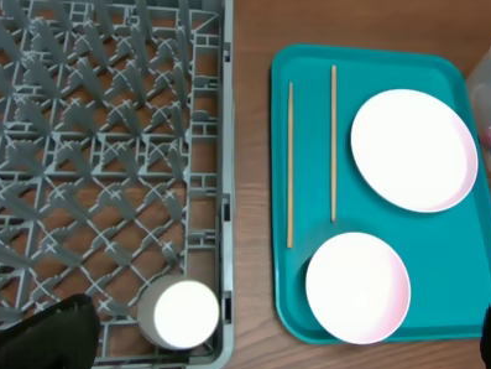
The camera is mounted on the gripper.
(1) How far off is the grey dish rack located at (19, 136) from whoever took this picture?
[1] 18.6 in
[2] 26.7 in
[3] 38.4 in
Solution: [1] 18.6 in
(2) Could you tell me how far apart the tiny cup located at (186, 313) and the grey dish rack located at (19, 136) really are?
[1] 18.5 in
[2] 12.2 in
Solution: [2] 12.2 in
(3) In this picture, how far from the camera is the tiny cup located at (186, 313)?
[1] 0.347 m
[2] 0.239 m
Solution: [1] 0.347 m
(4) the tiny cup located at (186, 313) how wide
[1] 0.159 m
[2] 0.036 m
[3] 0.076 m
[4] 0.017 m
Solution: [3] 0.076 m
